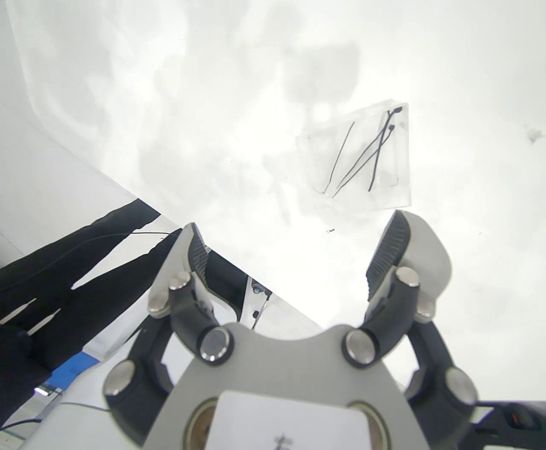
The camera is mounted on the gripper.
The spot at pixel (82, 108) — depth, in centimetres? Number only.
26.3
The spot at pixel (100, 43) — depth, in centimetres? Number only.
21.1
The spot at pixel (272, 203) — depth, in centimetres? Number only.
27.0
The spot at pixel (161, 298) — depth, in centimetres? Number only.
7.8
